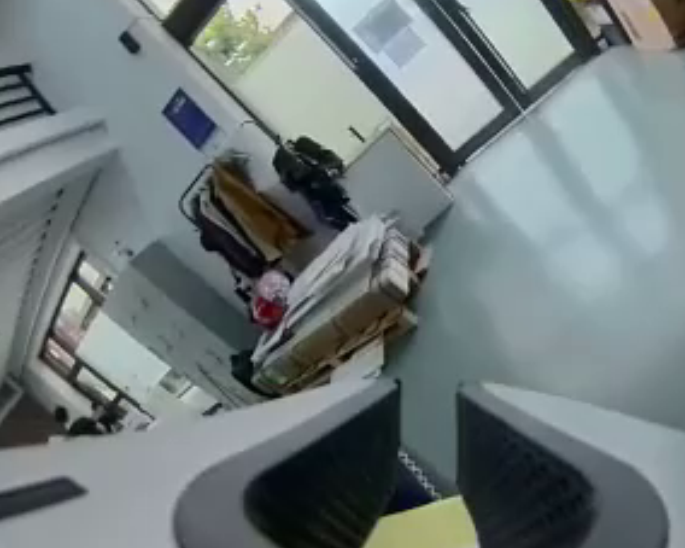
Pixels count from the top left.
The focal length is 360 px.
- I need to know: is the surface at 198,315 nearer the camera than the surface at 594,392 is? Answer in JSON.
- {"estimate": false}
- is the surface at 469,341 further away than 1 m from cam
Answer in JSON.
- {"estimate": true}
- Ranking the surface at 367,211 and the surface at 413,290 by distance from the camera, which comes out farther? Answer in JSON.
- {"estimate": "surface at 367,211"}
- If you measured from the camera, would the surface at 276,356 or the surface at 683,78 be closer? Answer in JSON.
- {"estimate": "surface at 683,78"}
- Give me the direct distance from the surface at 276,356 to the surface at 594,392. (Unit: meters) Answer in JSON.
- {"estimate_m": 1.90}
